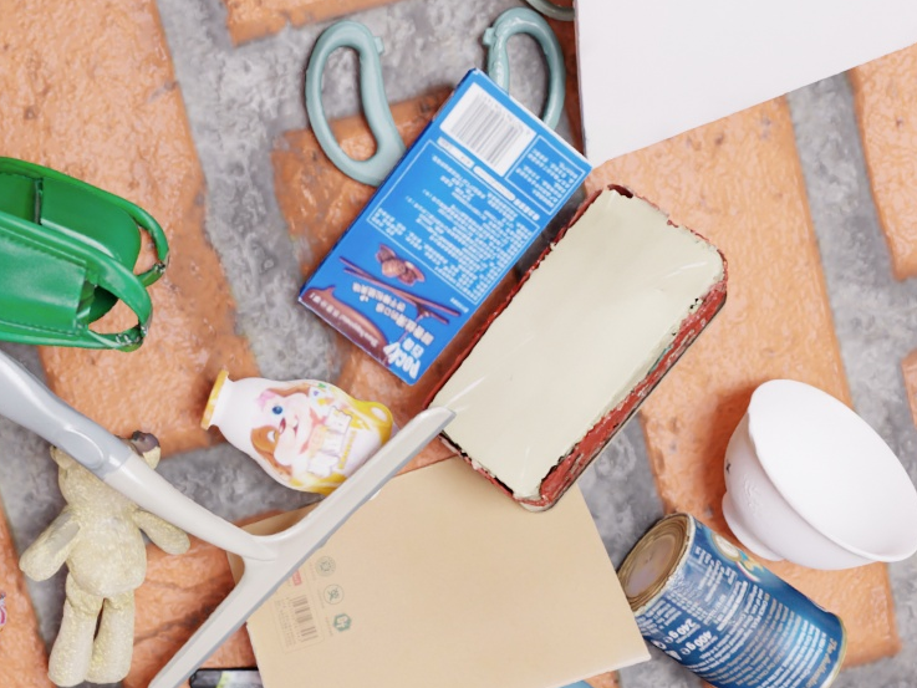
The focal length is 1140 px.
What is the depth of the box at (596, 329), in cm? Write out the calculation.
Edges: (677, 223), (478, 472)
Actual size ≈ 17.3 cm
Size in the image = √((677 − 478)² + (472 − 223)²) = 319 px
Depth = focal length × actual size ÷ size in the image = 1140 × 17.3 ÷ 319 = 61.8 cm
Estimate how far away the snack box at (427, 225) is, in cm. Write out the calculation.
Edges: (533, 113), (355, 344)
Actual size ≈ 16.2 cm
Size in the image = √((533 − 355)² + (344 − 113)²) = 292 px
Depth = focal length × actual size ÷ size in the image = 1140 × 16.2 ÷ 292 = 63.2 cm
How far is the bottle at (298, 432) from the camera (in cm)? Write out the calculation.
Edges: (216, 377), (385, 444)
Actual size ≈ 10.3 cm
Size in the image = √((385 − 216)² + (444 − 377)²) = 182 px
Depth = focal length × actual size ÷ size in the image = 1140 × 10.3 ÷ 182 = 64.5 cm
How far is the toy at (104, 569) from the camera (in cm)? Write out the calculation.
Edges: (133, 502), (49, 678)
Actual size ≈ 11.4 cm
Size in the image = √((133 − 49)² + (678 − 502)²) = 195 px
Depth = focal length × actual size ÷ size in the image = 1140 × 11.4 ÷ 195 = 66.6 cm
